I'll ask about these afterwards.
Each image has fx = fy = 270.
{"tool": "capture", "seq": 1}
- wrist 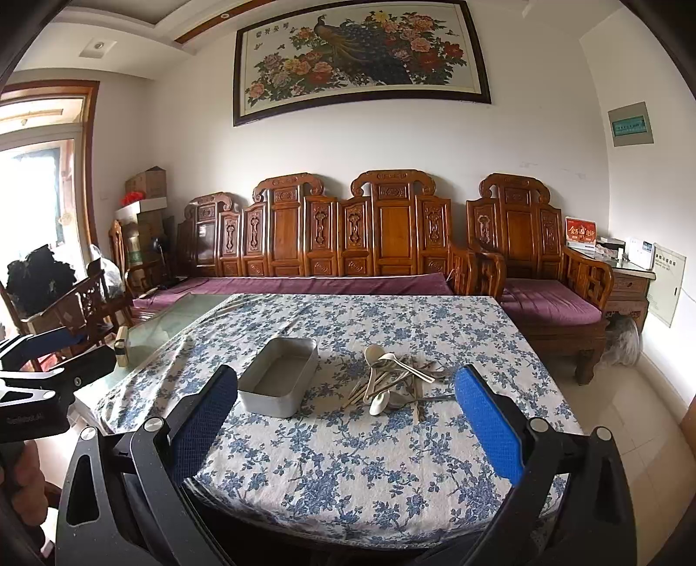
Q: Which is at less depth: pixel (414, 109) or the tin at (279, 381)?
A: the tin at (279, 381)
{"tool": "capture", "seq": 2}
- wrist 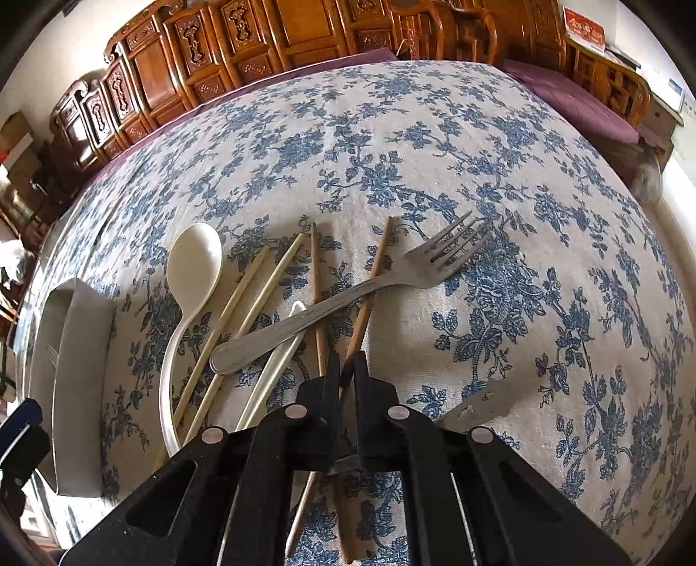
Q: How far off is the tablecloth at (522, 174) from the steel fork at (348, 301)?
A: ~0.18 m
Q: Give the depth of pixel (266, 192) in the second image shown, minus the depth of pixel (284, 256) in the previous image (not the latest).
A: -1.53 m
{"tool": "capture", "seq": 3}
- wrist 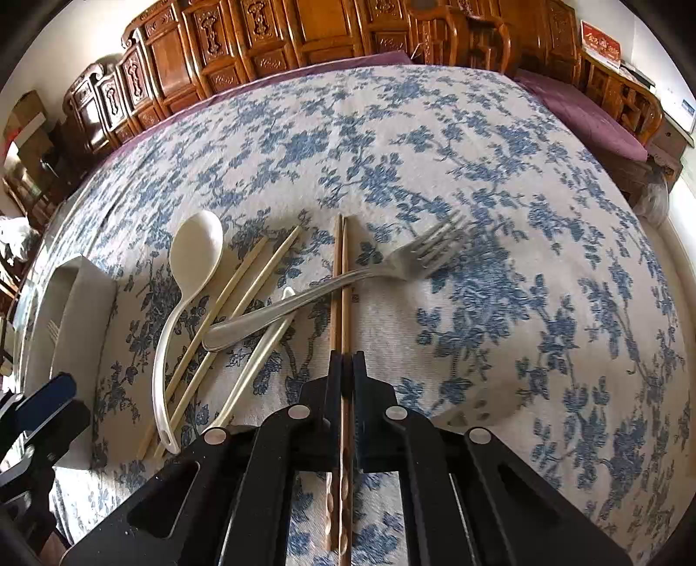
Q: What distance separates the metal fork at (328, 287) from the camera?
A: ~0.15 m
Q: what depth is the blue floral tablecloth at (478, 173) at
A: ~0.19 m
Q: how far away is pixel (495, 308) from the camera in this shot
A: ~0.14 m
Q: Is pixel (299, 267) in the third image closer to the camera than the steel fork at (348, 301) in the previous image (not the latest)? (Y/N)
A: N
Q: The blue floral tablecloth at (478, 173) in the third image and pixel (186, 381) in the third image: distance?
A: ~0.27 m
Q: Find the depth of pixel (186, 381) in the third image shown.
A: ~0.15 m
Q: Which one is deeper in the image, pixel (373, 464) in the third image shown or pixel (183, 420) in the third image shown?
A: pixel (183, 420) in the third image shown
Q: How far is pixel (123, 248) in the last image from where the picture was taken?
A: ~0.23 m
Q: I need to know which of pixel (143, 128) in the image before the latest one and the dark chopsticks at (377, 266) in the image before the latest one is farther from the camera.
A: pixel (143, 128) in the image before the latest one
